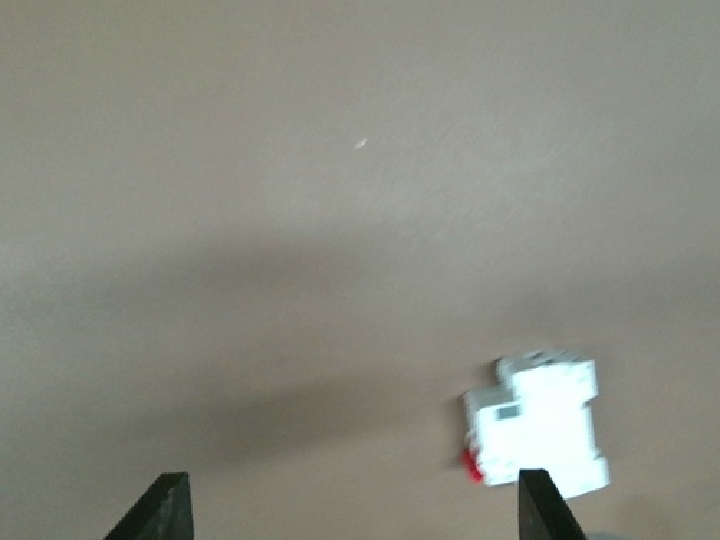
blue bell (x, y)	Can't see any blue bell
